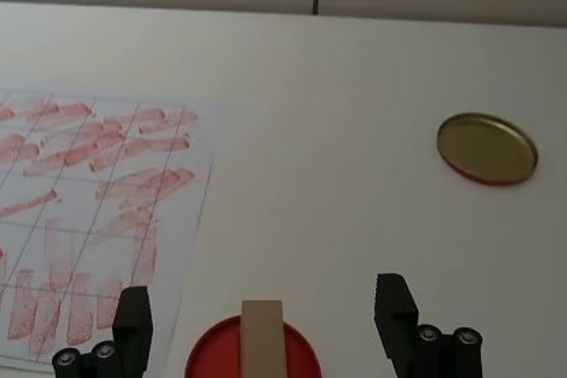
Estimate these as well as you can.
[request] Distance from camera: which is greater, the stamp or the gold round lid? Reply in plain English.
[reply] Of the two, the stamp and the gold round lid, the farther is the gold round lid.
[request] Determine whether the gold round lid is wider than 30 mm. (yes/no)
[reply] yes
